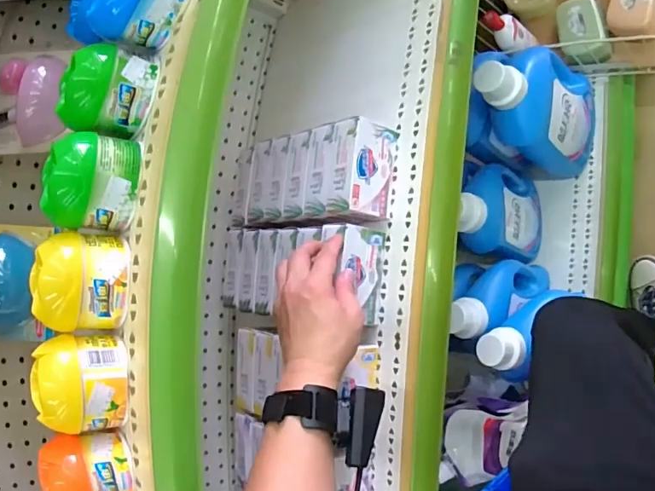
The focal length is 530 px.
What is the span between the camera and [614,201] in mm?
754

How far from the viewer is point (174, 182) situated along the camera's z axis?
12.87 inches

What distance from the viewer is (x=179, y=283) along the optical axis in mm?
324

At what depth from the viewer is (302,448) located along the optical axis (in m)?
0.38

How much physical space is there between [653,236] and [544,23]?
443mm

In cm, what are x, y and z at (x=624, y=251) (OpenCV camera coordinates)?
(47.4, -0.3, 75.2)

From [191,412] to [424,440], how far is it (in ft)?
0.91

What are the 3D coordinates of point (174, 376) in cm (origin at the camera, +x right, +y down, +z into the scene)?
(-9.9, 7.6, 31.5)

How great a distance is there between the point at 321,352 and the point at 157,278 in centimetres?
16.3

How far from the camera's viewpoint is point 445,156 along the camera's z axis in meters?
0.53

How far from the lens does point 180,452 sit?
0.31 m

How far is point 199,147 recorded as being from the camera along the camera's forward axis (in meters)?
0.33

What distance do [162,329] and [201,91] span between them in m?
0.15

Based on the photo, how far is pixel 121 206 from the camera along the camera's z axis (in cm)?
34.2

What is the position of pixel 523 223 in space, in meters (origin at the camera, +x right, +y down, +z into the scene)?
(0.299, -0.038, 0.770)

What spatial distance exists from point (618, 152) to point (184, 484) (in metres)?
0.80

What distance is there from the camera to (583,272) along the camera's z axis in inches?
29.75
